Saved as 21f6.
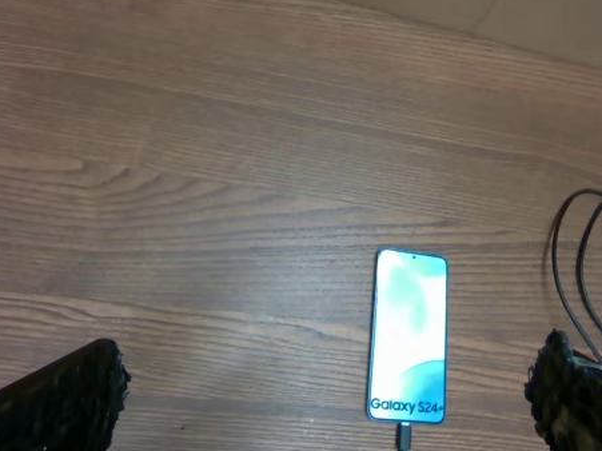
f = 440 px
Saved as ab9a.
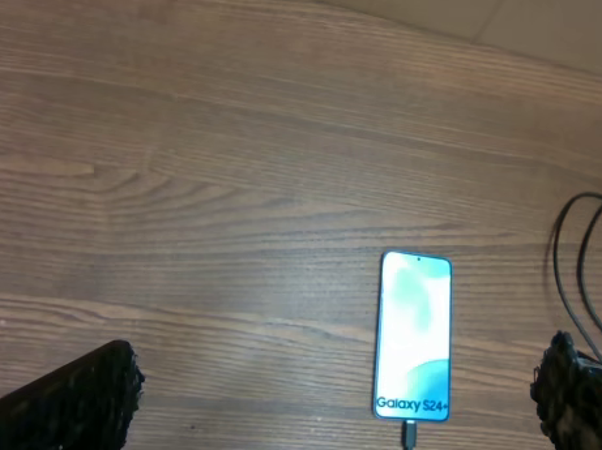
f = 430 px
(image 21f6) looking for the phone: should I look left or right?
right
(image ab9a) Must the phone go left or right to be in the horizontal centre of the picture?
left
